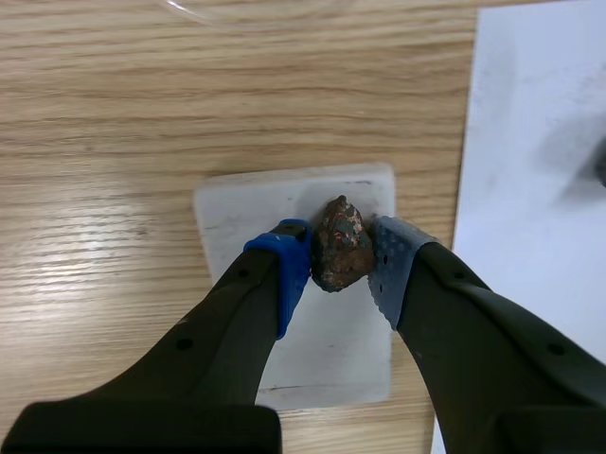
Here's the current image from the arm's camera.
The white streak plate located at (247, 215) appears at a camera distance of 109 mm.
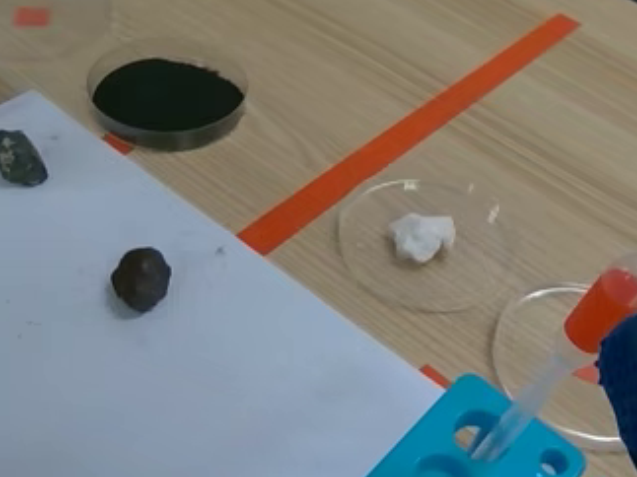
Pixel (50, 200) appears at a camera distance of 396 mm.
